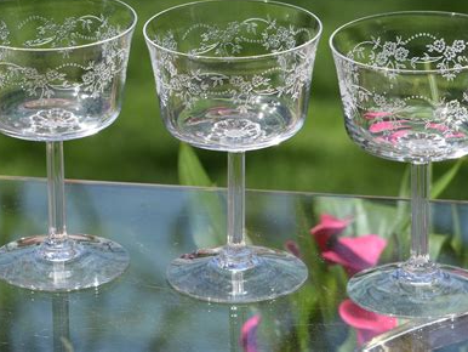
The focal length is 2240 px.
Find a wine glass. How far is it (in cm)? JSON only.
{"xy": [420, 128], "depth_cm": 110.5}
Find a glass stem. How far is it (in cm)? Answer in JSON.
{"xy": [420, 214], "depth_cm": 113.0}
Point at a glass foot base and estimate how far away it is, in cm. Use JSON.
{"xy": [417, 291], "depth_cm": 112.5}
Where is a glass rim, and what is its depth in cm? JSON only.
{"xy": [421, 12], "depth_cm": 113.9}
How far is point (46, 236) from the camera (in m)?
1.193
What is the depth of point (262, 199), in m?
1.231
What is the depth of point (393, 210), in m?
1.199
